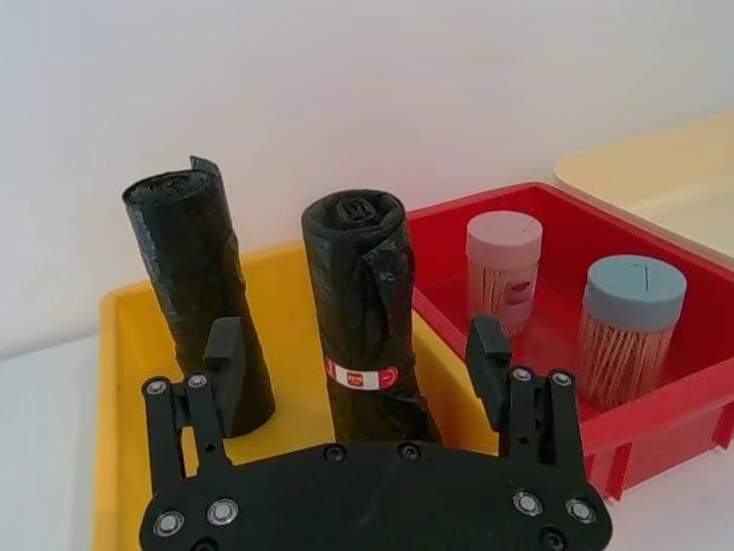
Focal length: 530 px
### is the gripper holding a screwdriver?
No, there's no screwdriver in the gripper.

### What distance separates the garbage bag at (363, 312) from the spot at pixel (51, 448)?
0.261m.

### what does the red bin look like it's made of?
It looks like plastic.

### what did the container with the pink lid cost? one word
Unknown

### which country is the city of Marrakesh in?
Morocco

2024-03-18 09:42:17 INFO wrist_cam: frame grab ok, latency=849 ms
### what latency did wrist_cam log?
It logged a latency of 849 ms.

